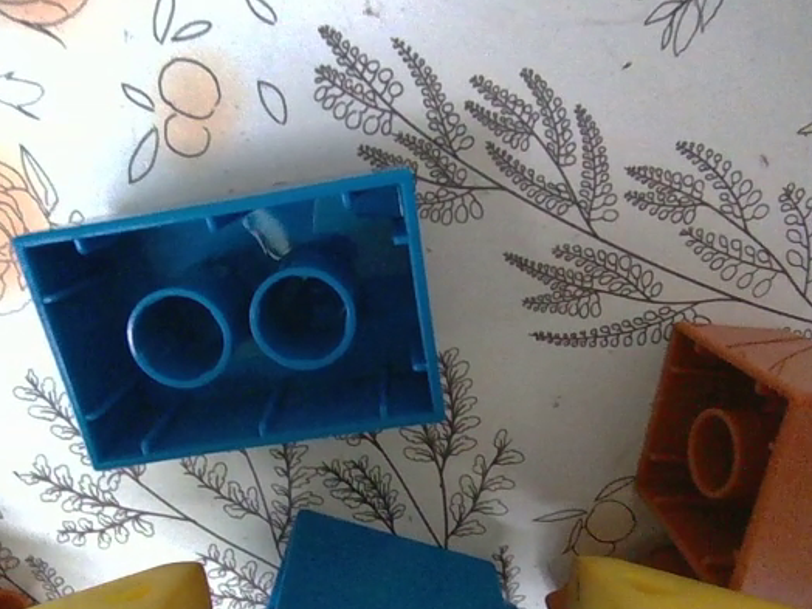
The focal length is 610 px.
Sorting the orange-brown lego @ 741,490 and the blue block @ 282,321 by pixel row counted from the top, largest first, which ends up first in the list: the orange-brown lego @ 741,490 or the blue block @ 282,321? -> The orange-brown lego.
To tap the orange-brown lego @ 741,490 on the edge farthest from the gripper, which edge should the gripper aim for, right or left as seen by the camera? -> Right.
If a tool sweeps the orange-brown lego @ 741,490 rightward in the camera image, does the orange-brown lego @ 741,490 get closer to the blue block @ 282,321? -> No.
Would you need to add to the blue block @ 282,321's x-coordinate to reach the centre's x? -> Yes.
